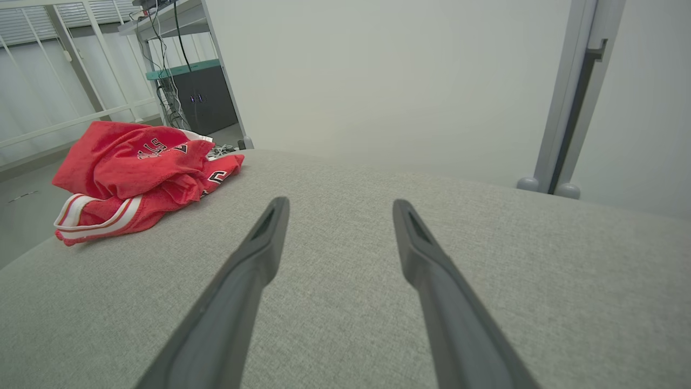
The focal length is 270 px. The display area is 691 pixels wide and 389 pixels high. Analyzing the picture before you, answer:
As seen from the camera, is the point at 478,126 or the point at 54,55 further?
the point at 54,55

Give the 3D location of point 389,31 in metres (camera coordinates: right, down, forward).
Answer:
(0.100, -0.347, 0.566)

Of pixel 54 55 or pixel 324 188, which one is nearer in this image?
pixel 324 188

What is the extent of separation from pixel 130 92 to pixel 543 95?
10.197 ft

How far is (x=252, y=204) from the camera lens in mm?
339

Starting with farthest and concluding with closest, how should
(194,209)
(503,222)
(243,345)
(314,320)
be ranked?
(194,209)
(503,222)
(314,320)
(243,345)

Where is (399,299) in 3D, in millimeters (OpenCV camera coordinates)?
(40, 78, 190)

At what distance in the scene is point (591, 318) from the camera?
6.23 inches

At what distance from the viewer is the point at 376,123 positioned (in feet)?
2.28

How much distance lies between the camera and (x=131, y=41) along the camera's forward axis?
225.4 centimetres

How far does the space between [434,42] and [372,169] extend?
32.3cm

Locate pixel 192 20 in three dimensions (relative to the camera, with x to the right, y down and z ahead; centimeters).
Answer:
(-64.8, -73.5, 110.4)

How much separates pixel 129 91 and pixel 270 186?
2882mm

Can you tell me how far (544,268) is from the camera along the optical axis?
0.20m

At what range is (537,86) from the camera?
46.1cm

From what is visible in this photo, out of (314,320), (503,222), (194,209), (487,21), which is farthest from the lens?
(487,21)

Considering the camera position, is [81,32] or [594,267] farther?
[81,32]

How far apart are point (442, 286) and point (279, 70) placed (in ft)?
2.82

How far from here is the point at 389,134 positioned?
685 millimetres

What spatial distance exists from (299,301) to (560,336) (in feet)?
0.56

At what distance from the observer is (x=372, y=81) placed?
644mm

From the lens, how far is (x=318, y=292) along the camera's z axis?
0.672 feet

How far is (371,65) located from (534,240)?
53.6 centimetres
